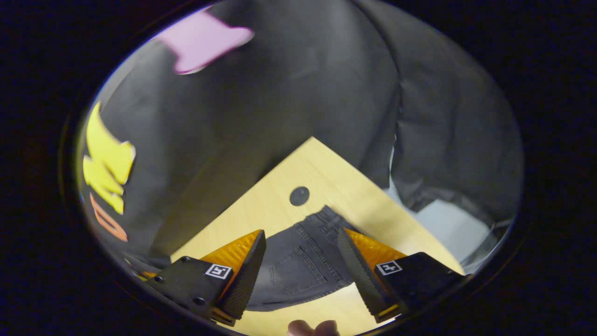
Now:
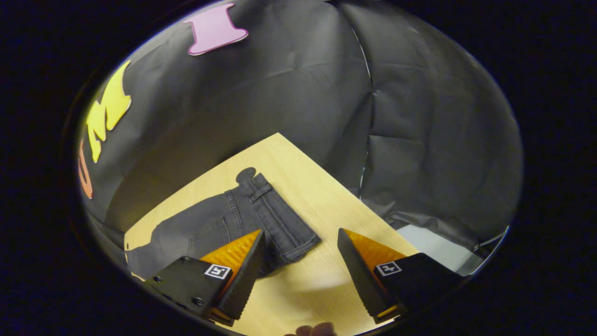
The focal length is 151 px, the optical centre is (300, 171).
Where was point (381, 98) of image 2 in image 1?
[408, 87]
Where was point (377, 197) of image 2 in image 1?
[406, 177]
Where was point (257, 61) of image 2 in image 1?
[275, 64]
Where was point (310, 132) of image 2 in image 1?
[345, 129]
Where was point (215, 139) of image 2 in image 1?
[253, 156]
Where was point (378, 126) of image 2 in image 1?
[407, 114]
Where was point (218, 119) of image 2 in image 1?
[250, 136]
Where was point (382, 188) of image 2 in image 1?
[411, 169]
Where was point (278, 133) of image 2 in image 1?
[313, 137]
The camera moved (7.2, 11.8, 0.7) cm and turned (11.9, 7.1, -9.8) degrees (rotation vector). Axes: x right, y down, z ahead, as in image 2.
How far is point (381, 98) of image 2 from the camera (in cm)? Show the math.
In image 1: (408, 87)
Lens distortion: too large to triangulate
Depth: about 43.2 cm
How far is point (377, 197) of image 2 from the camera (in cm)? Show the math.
In image 1: (406, 177)
Lens distortion: too large to triangulate
Depth: about 71.1 cm
